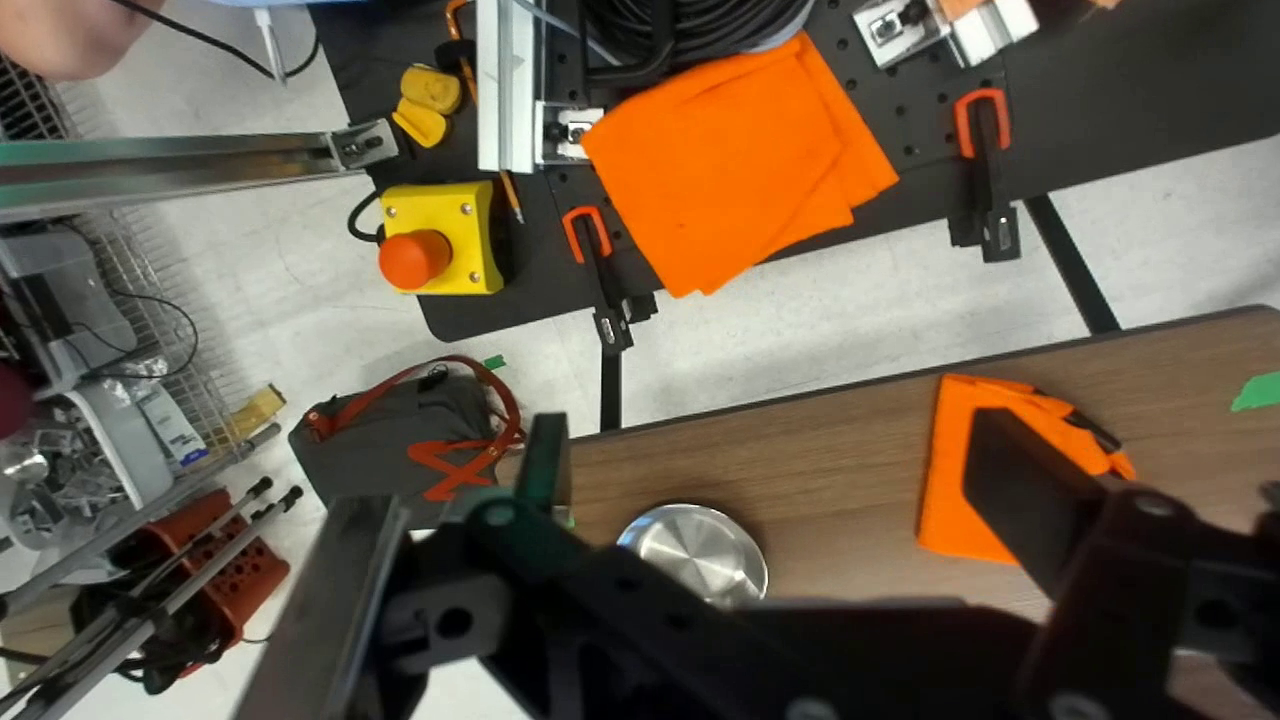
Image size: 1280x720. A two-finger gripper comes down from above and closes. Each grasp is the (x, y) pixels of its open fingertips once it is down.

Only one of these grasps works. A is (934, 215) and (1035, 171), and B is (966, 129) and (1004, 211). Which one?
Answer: A

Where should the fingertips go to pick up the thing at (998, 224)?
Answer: [[957, 180], [1011, 168]]

